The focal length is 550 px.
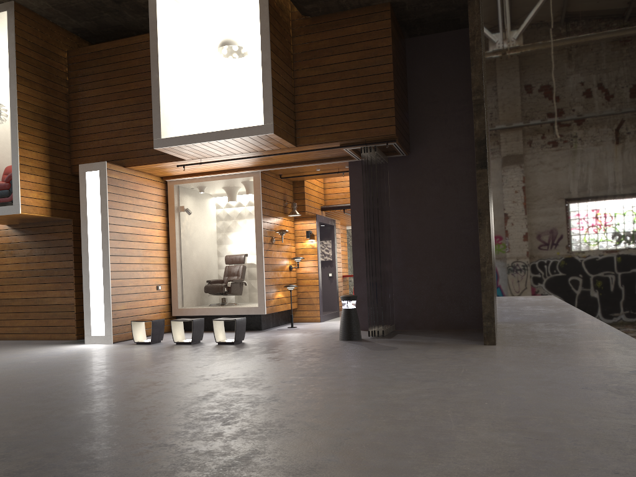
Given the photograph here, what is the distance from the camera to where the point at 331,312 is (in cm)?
1277

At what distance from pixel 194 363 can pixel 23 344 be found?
15.8ft

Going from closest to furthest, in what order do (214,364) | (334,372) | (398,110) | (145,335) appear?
(334,372), (214,364), (398,110), (145,335)

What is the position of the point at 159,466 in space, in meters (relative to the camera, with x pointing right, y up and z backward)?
(-0.87, -1.10, -3.02)

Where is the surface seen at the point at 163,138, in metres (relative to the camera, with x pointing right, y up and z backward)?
(-2.36, 1.95, -8.42)

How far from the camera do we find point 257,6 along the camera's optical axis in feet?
30.8

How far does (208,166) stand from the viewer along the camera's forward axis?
9.93 m

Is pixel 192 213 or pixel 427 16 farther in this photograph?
pixel 192 213

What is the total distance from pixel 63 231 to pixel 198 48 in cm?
418

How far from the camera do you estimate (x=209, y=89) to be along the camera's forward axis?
994cm

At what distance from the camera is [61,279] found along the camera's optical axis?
10.2m

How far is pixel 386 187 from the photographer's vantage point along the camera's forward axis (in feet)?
30.4

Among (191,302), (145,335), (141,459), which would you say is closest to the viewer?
(141,459)

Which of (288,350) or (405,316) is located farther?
(405,316)

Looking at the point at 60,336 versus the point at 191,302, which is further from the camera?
the point at 191,302

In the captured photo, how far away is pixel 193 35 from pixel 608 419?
28.6ft

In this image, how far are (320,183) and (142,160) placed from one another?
15.0ft

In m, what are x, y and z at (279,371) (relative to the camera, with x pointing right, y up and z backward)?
(-0.41, -1.13, -5.93)

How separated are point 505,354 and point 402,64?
17.1ft

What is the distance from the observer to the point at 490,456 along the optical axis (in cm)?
298

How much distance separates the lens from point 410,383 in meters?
4.99

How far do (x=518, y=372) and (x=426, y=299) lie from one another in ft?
13.8

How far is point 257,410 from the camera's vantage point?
4220mm
